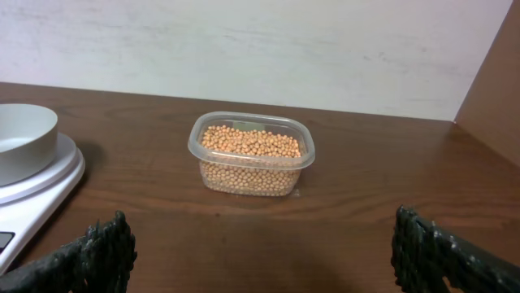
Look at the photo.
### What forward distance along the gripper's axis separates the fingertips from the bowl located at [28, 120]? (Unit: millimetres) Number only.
228

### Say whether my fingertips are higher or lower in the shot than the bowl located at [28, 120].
lower

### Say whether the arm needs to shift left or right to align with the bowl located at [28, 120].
left

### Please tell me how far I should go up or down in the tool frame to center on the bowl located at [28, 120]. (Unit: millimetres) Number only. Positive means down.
34

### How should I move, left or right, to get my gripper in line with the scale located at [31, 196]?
left

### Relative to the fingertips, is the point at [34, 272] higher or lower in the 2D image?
lower

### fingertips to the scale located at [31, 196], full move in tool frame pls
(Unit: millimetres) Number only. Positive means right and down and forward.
[-243, 95, 158]

